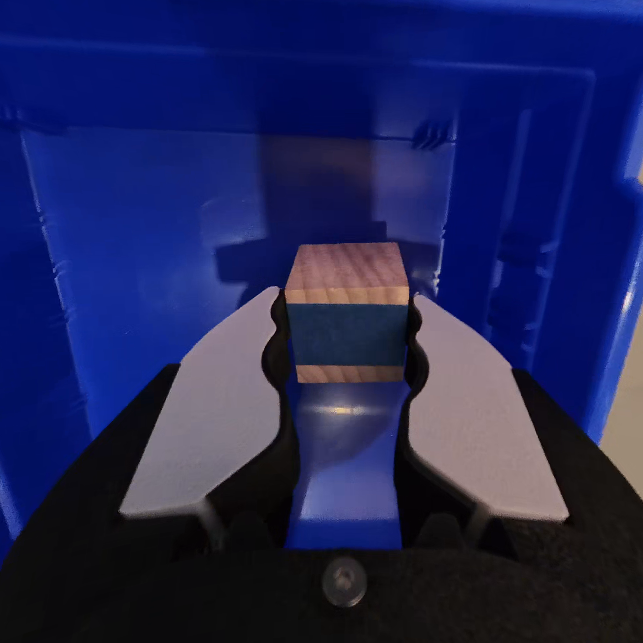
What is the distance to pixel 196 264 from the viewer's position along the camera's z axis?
17.7 cm

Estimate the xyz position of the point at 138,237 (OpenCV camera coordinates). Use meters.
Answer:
(-0.082, -0.038, 0.174)

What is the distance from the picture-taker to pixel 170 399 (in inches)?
3.26

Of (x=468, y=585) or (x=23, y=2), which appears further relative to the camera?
(x=23, y=2)

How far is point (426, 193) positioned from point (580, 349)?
0.100 m

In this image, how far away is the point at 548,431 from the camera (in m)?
0.072

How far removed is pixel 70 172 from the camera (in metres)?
0.167

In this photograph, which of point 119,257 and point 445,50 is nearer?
point 445,50

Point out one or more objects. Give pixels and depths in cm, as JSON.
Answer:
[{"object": "small wooden cube", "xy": [347, 314], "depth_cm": 11.9}, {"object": "blue bin", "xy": [98, 77], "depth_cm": 10.6}]

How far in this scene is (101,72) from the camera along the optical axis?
103 mm

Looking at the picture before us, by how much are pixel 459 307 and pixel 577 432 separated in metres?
0.090

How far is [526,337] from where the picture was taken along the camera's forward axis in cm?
11.1

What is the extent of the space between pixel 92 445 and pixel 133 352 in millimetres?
130

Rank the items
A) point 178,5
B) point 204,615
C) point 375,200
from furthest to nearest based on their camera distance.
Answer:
point 375,200, point 178,5, point 204,615

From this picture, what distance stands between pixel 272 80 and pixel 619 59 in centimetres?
8.3

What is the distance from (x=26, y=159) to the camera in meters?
0.165

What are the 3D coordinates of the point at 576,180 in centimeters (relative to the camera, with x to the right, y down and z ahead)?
(6.6, -3.6, 9.1)

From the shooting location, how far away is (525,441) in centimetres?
7.0
